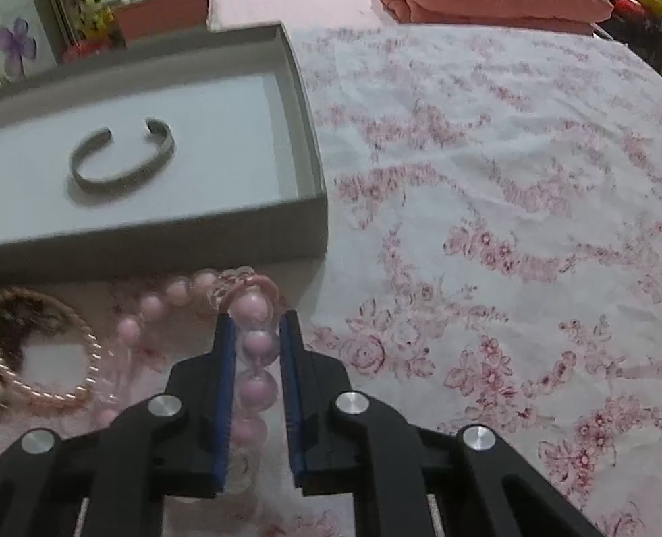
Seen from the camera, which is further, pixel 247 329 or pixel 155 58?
pixel 155 58

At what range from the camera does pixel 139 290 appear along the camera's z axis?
0.17 meters

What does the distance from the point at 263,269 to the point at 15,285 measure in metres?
0.13

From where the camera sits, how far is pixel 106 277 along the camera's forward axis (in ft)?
0.56

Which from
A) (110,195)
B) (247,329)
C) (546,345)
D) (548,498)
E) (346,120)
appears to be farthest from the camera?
(346,120)

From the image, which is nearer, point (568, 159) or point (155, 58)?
point (568, 159)

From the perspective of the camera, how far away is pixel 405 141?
23.3 cm

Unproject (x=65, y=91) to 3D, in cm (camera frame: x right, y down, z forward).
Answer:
(-21.7, -14.6, 27.0)

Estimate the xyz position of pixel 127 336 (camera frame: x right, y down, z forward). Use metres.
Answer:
(-0.076, 0.028, 0.144)

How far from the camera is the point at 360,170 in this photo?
0.711 ft

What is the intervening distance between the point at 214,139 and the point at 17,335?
160 mm

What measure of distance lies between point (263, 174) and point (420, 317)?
0.367ft

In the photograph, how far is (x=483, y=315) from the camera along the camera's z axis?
16.3cm

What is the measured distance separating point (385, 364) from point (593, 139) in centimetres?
22.3

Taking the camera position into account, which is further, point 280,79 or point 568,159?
point 280,79

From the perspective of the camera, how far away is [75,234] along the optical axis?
14.3 cm

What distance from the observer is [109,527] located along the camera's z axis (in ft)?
0.14

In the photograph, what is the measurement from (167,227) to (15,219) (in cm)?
13.5

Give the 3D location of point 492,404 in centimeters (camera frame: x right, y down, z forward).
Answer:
(6.1, 5.0, 13.9)

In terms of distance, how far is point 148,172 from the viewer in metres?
0.21

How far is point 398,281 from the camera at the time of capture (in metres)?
0.17

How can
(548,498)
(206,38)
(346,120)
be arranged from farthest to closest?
(206,38) > (346,120) > (548,498)

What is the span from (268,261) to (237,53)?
199mm
